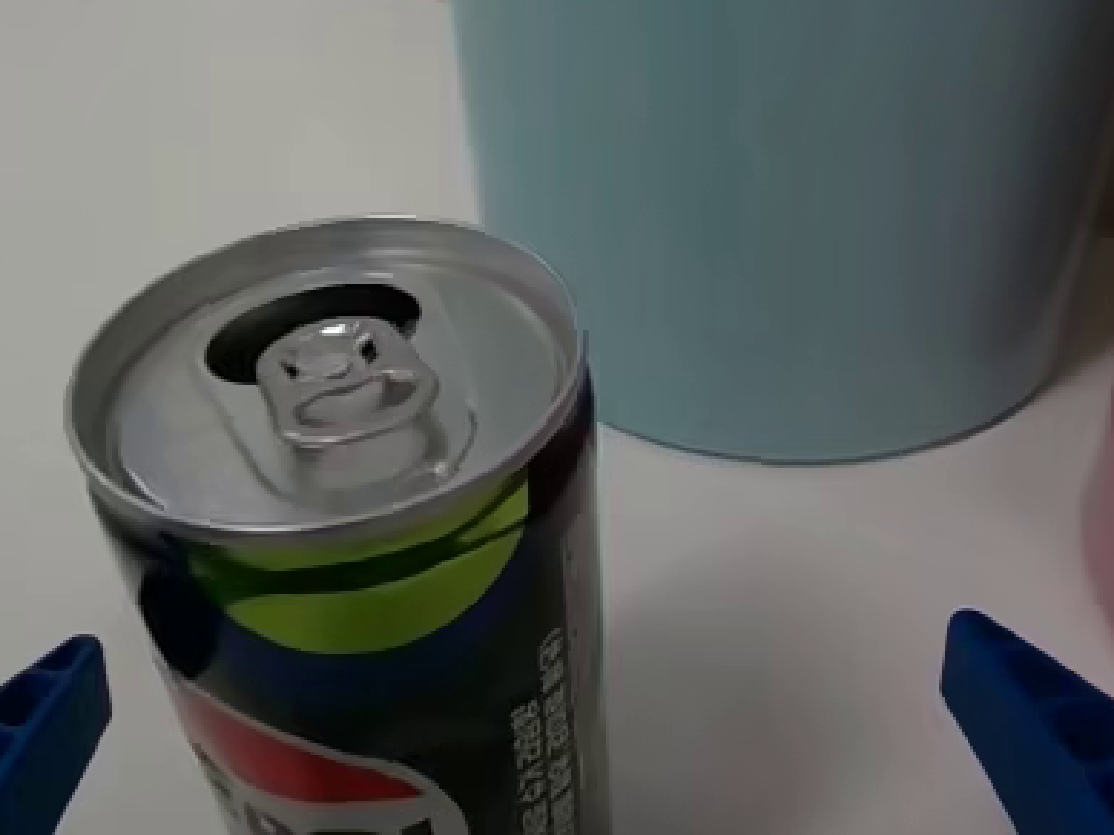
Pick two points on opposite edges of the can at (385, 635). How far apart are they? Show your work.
Physical size ≈ 4.8 cm
Edge pixels: (178, 719), (599, 550)
Size in the image = √((599 − 178)² + (719 − 550)²) = 454 px
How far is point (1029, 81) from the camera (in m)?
0.198
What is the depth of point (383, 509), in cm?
9.6
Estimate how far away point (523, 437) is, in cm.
10.1
